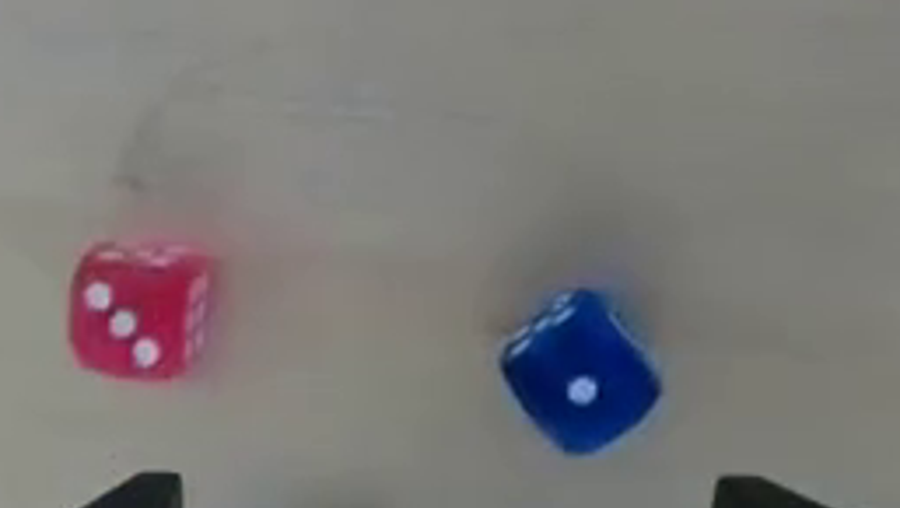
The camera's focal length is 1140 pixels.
### If I'm looking into the lens and want the small blue plastic die at 576,359 moved next to the small red die at 141,296, do I move it to my right or left?
A) right B) left
A

### If the photo were cut along a vertical line running between the small blue plastic die at 576,359 and the small red die at 141,296, which piece would hold the small blue plastic die at 576,359, the right or left one?
A) left B) right
B

